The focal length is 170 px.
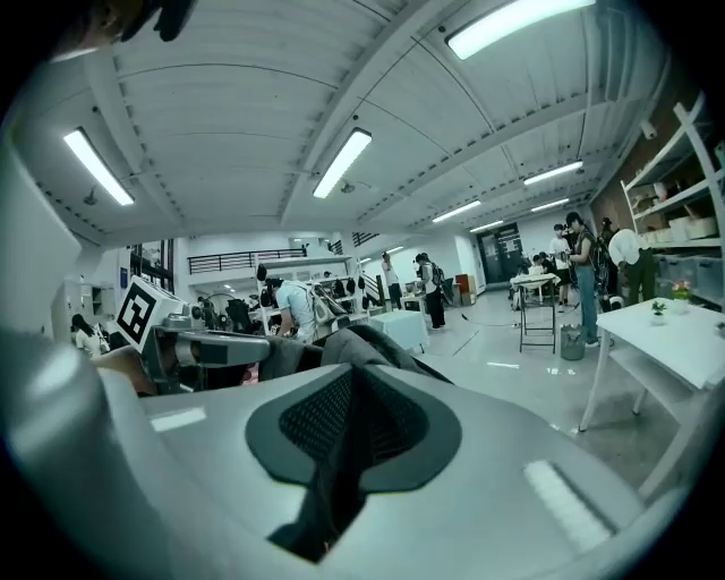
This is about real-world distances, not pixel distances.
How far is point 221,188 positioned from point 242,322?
8.499 ft

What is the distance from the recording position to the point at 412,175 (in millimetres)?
2654

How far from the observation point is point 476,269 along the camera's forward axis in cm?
531.5

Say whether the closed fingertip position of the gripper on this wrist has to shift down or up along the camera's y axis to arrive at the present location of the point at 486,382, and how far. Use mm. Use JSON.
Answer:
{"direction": "down", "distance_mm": 994}

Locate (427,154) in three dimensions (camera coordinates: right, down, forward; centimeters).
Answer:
(101.9, -194.7, 213.2)

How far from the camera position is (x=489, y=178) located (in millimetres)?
2766

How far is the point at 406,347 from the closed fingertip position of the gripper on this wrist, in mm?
2464

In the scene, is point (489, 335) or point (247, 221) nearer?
point (489, 335)

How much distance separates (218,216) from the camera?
259.9 centimetres

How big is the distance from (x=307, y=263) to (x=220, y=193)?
1.969m

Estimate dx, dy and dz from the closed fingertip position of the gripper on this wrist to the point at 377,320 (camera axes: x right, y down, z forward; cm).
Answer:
(26.5, 50.6, 239.7)

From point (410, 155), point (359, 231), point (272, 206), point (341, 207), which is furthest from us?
point (359, 231)

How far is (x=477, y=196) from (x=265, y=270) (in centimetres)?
499.7

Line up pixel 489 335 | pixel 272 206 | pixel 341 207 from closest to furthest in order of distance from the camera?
pixel 489 335 → pixel 272 206 → pixel 341 207

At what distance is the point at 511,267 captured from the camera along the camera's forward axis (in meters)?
4.609

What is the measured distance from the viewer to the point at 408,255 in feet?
17.643

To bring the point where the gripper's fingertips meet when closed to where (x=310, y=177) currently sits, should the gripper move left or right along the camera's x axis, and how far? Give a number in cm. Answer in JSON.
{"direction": "left", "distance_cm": 73.2}

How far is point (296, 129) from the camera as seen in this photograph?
1.421m

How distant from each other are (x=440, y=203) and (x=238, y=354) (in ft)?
15.817

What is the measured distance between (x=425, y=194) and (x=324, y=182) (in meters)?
2.457

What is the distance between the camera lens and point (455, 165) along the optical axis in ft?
6.999

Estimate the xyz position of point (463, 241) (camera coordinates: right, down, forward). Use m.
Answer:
(3.472, -1.374, 5.136)

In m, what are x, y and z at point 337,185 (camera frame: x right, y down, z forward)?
(-0.403, -1.675, 2.679)

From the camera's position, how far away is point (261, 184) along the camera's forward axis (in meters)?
2.172

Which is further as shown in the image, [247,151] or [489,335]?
[489,335]

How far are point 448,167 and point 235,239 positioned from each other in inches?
312.45
